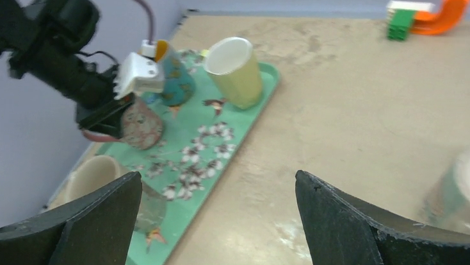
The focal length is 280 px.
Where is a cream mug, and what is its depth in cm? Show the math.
Location: (231, 65)
Edge pixels: (218, 42), (259, 100)
Apparent size = sqrt((259 - 218)^2 + (100 - 42)^2) = 71 px
True size: about 12.6 cm
Distance from the camera = focal length * true size / apparent size = 280 * 12.6 / 71 = 49.7 cm
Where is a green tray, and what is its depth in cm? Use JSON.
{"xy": [156, 162], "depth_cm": 55.2}
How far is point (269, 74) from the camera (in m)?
0.56
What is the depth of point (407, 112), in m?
0.41
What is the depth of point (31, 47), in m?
0.33
